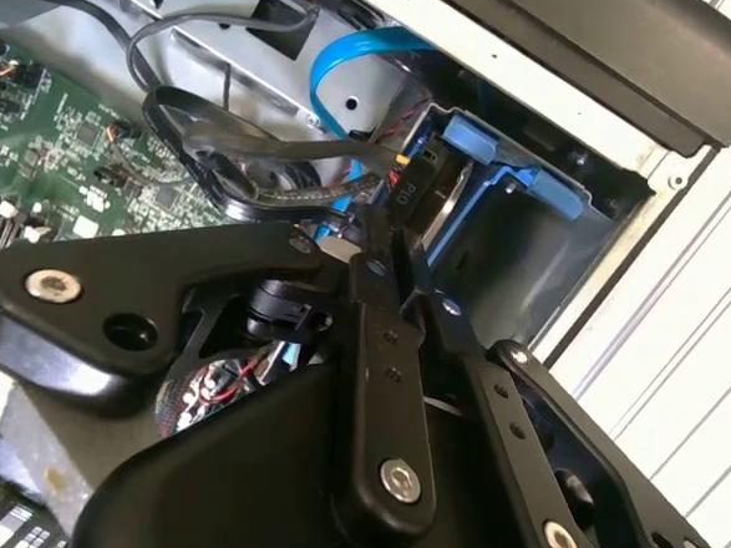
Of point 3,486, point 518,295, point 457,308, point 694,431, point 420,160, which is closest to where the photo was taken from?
point 457,308

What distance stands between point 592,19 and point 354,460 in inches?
5.00

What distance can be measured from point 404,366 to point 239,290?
1.43 inches

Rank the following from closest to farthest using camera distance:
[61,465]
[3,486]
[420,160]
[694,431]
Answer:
1. [61,465]
2. [420,160]
3. [694,431]
4. [3,486]

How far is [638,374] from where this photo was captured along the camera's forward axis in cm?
32.1

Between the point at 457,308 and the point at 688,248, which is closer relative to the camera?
the point at 457,308

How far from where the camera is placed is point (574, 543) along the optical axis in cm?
6.8

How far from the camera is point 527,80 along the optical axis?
0.133m

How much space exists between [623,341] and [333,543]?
306 mm

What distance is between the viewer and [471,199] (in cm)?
19.2

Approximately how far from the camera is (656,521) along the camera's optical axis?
0.082m

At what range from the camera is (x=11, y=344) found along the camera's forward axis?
2.54 inches

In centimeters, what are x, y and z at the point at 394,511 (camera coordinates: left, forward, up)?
(-0.4, 6.2, -2.9)

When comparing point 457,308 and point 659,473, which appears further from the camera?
point 659,473

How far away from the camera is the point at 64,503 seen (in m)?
0.063

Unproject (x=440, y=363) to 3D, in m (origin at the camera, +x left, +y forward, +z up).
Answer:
(-0.016, 0.108, -0.019)

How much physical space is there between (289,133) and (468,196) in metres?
0.155

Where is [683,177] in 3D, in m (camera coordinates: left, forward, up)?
(-0.089, 0.137, 0.027)

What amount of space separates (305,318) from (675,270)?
0.281 metres

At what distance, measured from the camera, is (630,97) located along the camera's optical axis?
0.434ft

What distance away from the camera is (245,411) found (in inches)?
2.92

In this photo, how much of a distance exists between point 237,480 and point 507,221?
231 millimetres
